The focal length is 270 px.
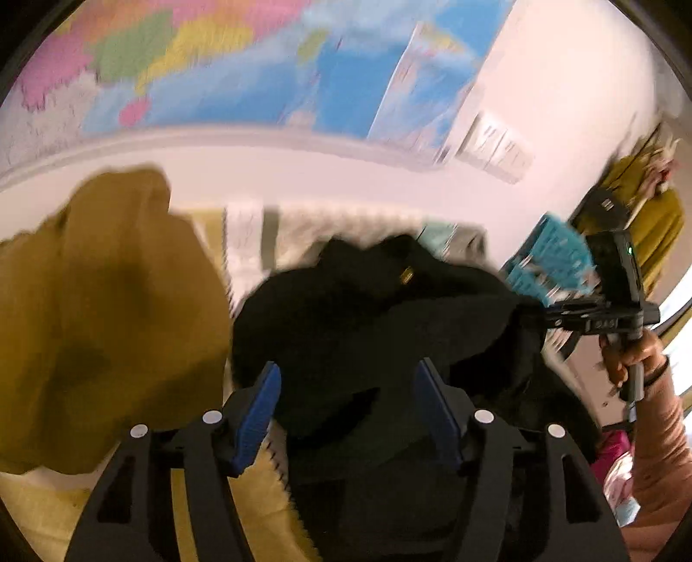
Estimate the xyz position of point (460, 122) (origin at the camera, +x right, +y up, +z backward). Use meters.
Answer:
(0.169, 0.258, -0.307)

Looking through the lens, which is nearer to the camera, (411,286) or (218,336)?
(218,336)

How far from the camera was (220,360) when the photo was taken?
143mm

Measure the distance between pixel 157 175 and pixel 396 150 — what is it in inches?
11.50

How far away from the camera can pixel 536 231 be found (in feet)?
2.348

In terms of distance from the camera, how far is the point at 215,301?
0.157m

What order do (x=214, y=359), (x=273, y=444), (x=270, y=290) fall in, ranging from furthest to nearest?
1. (x=270, y=290)
2. (x=273, y=444)
3. (x=214, y=359)

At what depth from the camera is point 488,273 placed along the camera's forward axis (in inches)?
16.06

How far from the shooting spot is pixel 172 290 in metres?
0.137

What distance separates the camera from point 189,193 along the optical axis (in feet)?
0.797

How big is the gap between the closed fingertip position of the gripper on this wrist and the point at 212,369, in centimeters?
7.8

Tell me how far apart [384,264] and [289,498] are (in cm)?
28.3

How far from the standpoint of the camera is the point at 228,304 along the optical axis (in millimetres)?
165

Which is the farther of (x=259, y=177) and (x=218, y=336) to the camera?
(x=259, y=177)

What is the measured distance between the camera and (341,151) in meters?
0.291

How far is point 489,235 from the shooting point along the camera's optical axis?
2.006ft

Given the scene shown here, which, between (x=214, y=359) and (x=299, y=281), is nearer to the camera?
(x=214, y=359)

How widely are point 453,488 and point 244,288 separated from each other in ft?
0.974

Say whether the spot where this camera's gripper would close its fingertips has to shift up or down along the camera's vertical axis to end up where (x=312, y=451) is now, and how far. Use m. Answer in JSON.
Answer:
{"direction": "down", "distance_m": 0.085}

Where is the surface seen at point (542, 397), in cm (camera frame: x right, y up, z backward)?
(27.4, -14.2, -27.8)

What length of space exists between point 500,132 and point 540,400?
1.430 feet

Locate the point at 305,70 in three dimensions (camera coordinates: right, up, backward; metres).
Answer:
(-0.041, 0.224, -0.191)

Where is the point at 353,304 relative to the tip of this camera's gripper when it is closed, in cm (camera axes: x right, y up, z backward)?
(0.7, 2.6, -16.7)

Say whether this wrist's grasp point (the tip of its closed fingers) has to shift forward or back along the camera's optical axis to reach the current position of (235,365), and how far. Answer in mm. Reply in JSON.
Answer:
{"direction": "forward", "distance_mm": 79}

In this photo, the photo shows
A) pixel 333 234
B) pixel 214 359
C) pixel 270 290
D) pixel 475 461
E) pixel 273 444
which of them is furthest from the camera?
pixel 333 234

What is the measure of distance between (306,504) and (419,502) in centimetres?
9.8

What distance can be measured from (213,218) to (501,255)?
2.679ft
